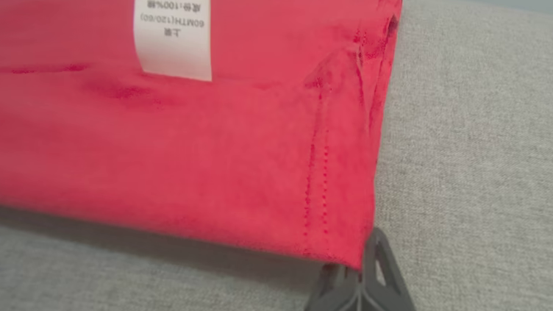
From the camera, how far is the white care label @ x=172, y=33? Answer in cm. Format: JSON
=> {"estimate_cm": 14.4}
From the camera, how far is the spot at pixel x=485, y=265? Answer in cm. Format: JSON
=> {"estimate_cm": 10.5}
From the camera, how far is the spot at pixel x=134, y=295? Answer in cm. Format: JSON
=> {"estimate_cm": 10.6}
